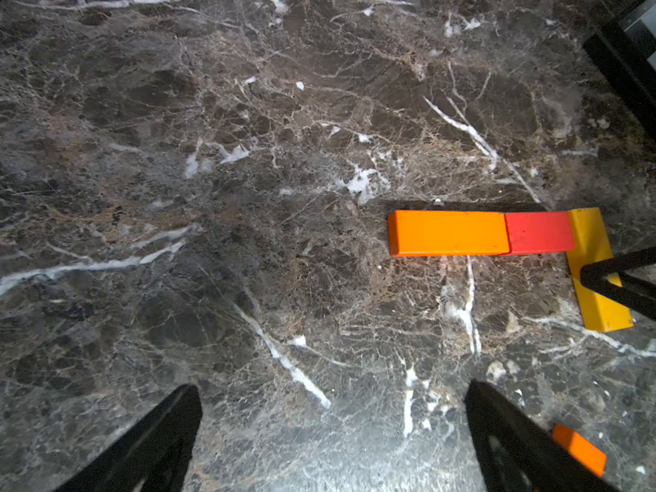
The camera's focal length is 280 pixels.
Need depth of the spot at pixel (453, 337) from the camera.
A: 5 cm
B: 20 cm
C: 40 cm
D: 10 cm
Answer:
B
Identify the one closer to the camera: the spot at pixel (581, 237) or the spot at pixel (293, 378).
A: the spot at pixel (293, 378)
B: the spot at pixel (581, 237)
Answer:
A
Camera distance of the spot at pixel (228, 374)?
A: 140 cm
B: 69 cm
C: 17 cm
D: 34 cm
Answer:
C
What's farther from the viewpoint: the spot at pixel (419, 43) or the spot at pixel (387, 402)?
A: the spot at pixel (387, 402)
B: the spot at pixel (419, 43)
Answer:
B
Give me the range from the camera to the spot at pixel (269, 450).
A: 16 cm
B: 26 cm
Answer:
A
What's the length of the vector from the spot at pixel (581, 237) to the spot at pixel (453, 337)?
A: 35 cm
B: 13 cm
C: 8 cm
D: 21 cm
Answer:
B
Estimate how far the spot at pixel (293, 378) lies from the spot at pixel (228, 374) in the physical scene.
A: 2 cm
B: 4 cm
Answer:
B
